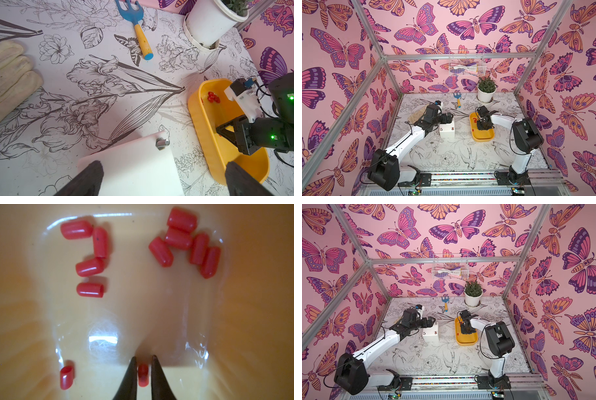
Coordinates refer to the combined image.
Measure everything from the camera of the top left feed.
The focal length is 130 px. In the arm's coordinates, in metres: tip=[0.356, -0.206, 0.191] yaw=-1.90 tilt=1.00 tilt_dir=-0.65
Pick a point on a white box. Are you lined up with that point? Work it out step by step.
White box: at (136, 172)
Where the gripper would land if lowered vertically: (139, 166)
Offset right in the picture: about -0.002 m
Offset up in the picture: about -0.006 m
Picture right, in the arm's axes = (cos(yaw), sin(yaw)) = (cos(-1.90), sin(-1.90)) = (-0.323, -0.946)
Picture up, in the arm's axes = (-sin(yaw), cos(yaw)) = (0.946, -0.323)
Move = offset right * picture right + offset up * picture up = -0.002 * (-0.323, -0.946) + (-0.006) * (0.946, -0.323) = (-0.005, 0.004) m
Goal = tip + move = (0.356, -0.206) + (-0.005, 0.004) = (0.351, -0.202) m
Distance to move = sqrt((-0.005)^2 + 0.004^2) = 0.006 m
Lined up (within 0.02 m)? 0.006 < 0.02, so yes
